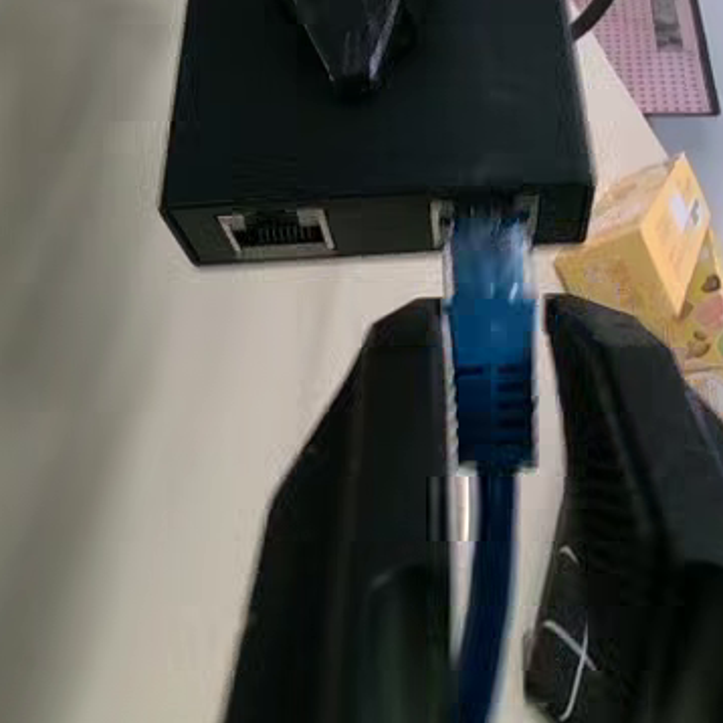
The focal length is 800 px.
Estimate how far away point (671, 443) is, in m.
0.068
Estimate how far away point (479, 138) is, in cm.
11.2
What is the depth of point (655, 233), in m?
0.497
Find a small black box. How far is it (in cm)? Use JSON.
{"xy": [285, 170], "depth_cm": 11.0}
